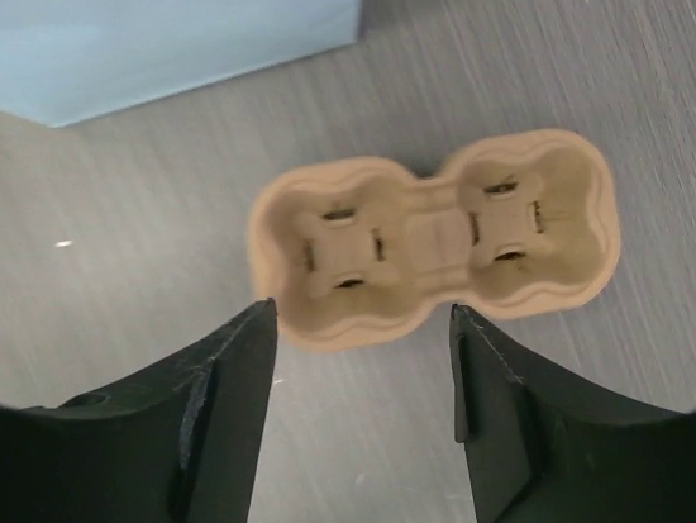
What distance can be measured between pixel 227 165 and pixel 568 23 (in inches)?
10.17

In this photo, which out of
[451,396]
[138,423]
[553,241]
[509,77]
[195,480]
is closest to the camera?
[138,423]

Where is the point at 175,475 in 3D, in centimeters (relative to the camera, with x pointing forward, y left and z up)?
(7.5, 2.6, -3.2)

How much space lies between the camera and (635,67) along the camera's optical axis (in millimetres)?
342

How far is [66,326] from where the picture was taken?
34.7cm

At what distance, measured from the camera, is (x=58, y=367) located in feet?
1.147

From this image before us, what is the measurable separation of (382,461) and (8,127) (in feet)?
1.131

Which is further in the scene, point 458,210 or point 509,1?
point 509,1

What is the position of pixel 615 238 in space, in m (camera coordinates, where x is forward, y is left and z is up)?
(0.285, -0.159, 0.013)

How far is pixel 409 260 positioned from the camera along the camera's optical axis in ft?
0.943

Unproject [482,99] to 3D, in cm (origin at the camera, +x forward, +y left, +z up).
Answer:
(34.1, -9.4, 11.3)

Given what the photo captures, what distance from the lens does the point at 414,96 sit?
0.339 metres

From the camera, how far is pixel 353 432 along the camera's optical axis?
36.2cm

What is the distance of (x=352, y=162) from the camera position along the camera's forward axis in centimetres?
27.3

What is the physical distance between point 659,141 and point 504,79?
12.6 cm

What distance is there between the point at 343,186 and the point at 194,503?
0.212 meters

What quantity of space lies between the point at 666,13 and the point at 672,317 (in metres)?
0.222

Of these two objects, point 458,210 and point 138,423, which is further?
point 458,210

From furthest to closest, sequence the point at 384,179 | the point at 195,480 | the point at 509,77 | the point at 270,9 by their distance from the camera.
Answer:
the point at 509,77
the point at 384,179
the point at 270,9
the point at 195,480

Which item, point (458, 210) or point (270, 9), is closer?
point (270, 9)

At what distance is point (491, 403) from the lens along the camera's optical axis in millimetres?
98

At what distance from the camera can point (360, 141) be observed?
1.119 feet

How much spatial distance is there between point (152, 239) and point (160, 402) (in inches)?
11.43
